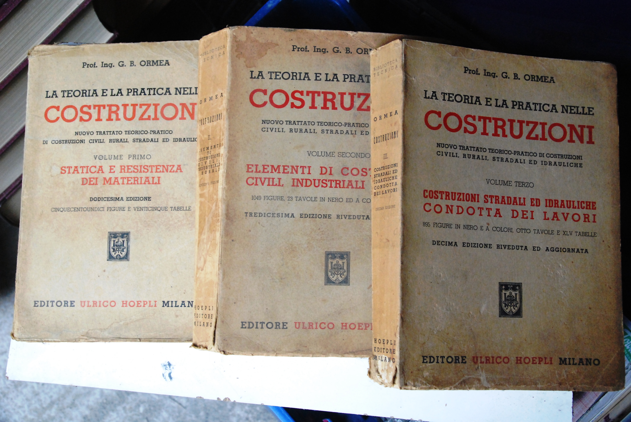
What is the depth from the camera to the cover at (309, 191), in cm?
53.6
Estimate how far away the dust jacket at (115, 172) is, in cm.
58.4
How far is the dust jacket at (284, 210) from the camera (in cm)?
53.6
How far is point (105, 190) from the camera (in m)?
0.568
